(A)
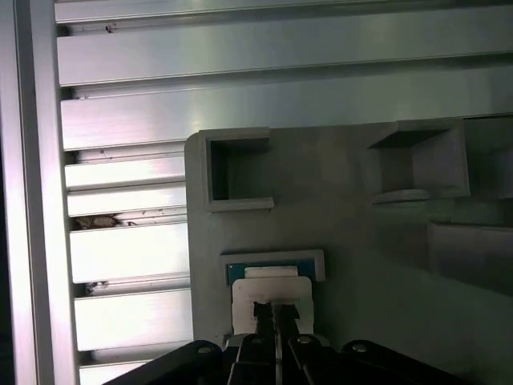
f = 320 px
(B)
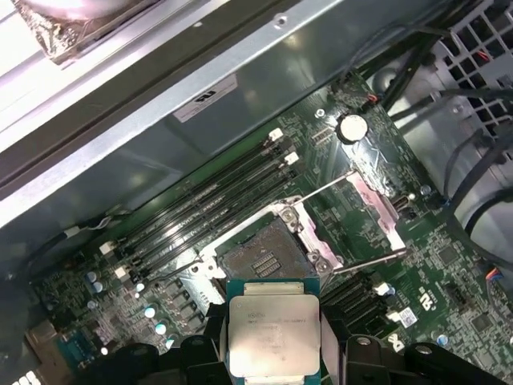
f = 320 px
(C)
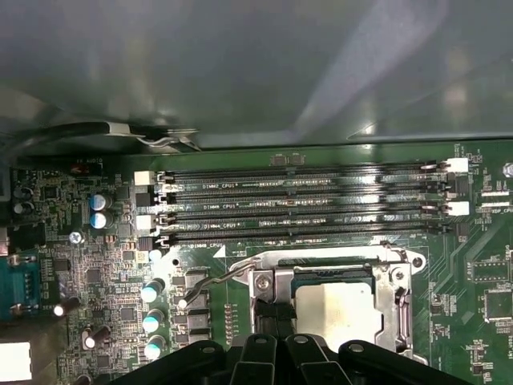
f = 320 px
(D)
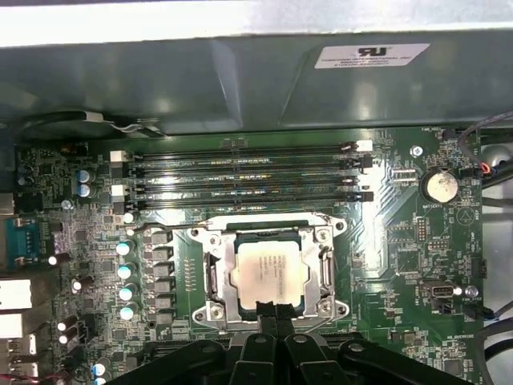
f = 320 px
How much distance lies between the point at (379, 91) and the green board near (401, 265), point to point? around 0.128 m
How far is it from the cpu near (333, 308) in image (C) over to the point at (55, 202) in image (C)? around 0.153 m
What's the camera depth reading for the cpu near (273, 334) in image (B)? around 0.144 m
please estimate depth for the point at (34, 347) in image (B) around 0.218 m
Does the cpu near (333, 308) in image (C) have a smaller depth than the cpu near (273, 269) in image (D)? yep
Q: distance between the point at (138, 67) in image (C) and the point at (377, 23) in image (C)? around 0.050 m
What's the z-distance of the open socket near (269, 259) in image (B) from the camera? around 0.243 m
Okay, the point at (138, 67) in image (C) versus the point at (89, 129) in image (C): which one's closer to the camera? the point at (138, 67) in image (C)
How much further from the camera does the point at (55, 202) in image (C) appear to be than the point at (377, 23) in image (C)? around 0.111 m
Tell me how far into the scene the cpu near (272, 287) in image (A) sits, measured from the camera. around 0.169 m
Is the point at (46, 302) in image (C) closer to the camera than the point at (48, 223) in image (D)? yep
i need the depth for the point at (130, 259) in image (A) around 0.188 m
